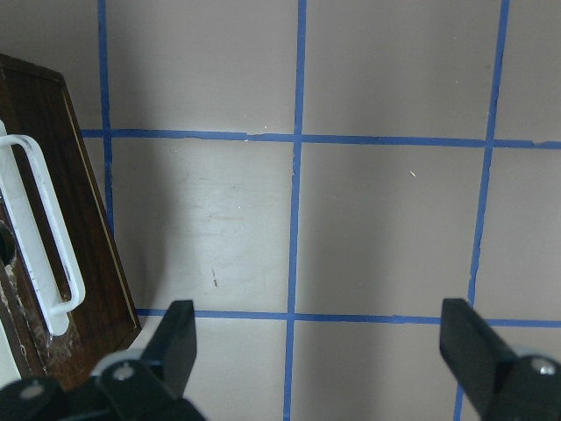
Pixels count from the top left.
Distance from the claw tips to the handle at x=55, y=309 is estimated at 314 millimeters.
